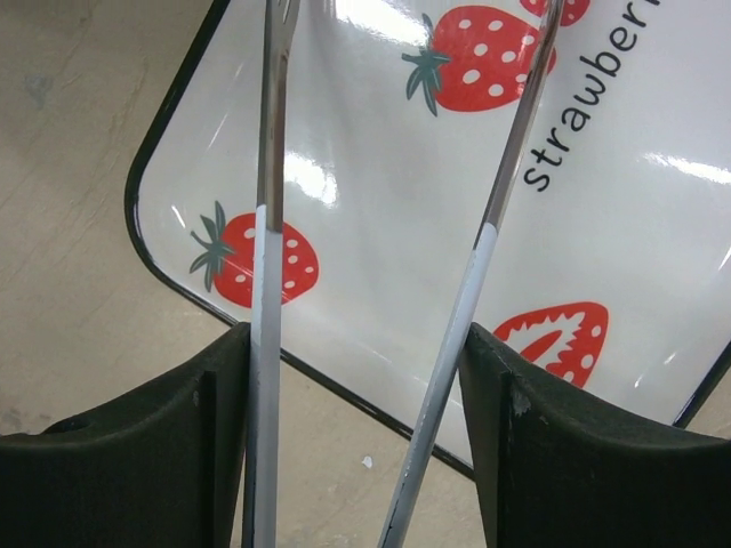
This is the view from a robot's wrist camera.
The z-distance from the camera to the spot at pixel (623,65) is 20.8 cm.
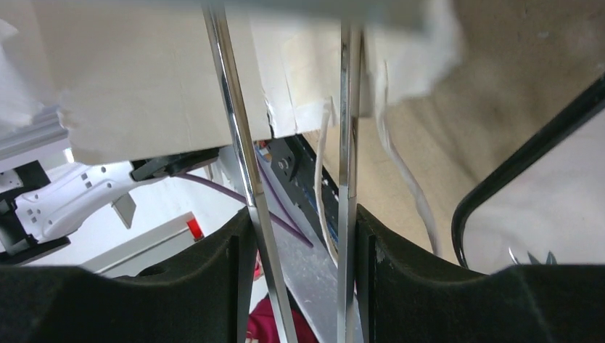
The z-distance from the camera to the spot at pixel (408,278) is 6.3 cm.
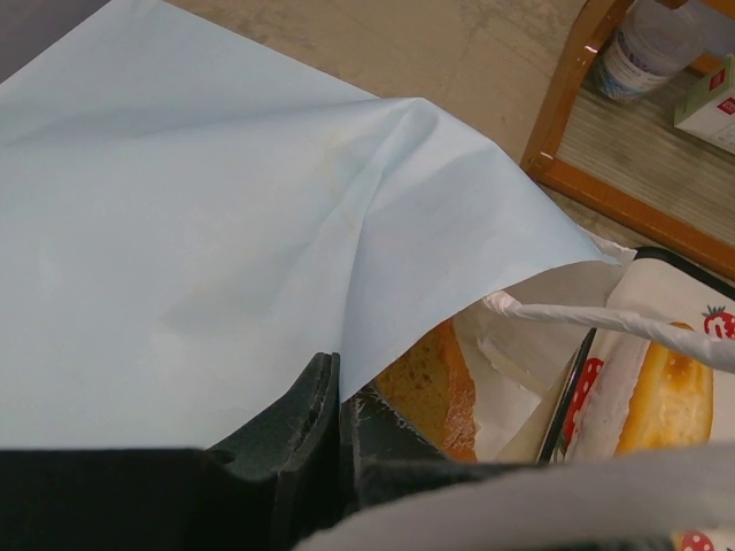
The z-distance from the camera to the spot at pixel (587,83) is 41.9 cm.
